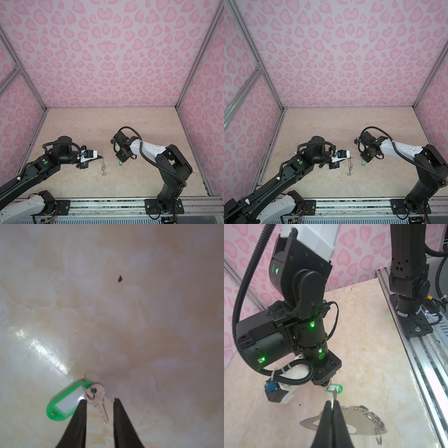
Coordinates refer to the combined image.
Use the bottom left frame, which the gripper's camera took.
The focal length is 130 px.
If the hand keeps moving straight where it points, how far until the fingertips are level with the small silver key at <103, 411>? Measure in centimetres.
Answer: 1.6 cm
